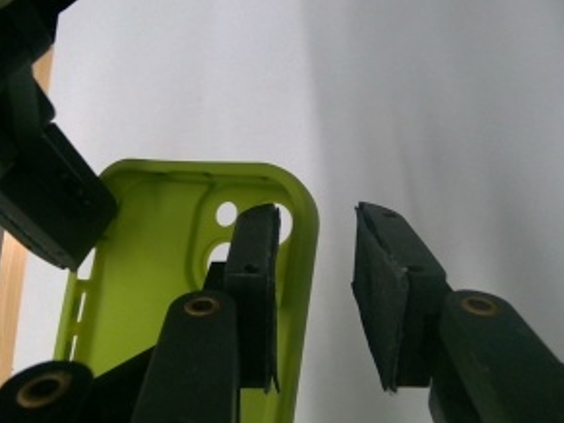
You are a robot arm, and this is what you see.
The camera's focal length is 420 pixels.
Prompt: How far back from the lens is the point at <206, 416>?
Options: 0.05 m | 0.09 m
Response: 0.05 m

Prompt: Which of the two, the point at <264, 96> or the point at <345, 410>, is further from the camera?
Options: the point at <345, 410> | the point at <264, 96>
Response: the point at <264, 96>

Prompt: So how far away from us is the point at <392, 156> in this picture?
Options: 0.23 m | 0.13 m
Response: 0.23 m

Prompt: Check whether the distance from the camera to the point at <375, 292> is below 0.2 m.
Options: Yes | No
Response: Yes

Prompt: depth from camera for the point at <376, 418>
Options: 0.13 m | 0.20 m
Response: 0.20 m

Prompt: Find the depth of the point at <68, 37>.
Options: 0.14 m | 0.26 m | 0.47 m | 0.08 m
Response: 0.47 m

